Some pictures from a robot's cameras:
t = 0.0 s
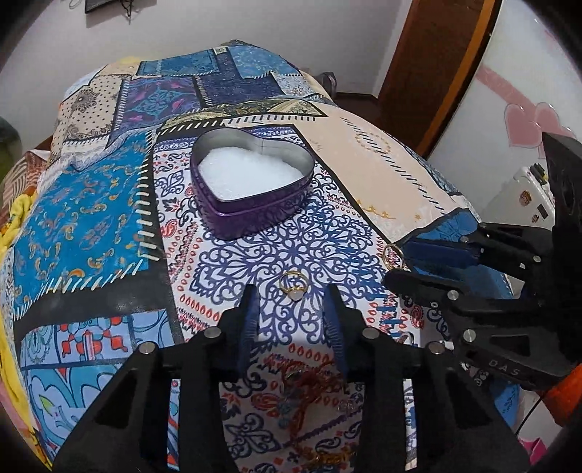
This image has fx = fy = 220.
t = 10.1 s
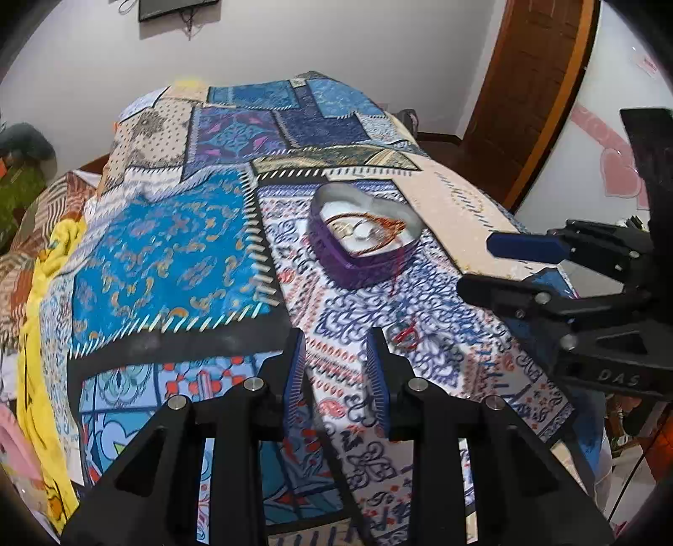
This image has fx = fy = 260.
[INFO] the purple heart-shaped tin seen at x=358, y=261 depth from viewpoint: 7.0 in
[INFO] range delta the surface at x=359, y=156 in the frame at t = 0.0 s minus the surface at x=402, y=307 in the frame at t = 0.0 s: 4.8 in
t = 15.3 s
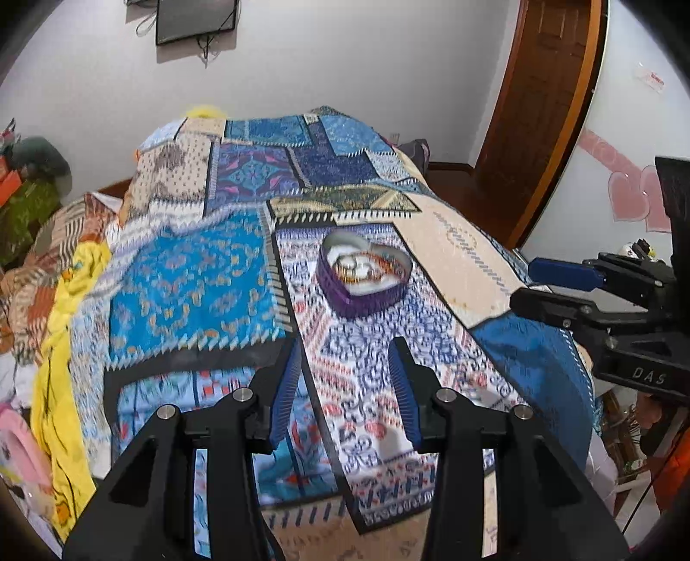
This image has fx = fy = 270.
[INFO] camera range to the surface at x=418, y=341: 9.5 in
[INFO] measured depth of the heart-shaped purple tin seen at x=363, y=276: 10.3 in
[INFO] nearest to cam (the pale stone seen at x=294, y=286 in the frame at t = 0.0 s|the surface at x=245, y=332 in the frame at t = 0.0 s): The surface at x=245, y=332 in the frame at t = 0.0 s
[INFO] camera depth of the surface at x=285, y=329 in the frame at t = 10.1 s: 7.0 in
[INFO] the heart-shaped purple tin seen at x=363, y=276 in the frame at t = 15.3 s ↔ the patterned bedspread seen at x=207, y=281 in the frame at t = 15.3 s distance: 6.8 in
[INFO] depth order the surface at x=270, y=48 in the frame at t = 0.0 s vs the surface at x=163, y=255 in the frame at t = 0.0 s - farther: The surface at x=270, y=48 in the frame at t = 0.0 s
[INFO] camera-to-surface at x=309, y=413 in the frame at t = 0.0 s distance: 3.7 in
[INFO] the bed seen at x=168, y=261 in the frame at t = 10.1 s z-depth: 7.7 in
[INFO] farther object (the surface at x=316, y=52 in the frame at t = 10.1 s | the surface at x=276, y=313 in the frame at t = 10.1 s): The surface at x=316, y=52 in the frame at t = 10.1 s
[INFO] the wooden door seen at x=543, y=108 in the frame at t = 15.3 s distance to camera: 44.9 in
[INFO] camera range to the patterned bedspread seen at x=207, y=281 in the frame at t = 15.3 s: 10.6 in
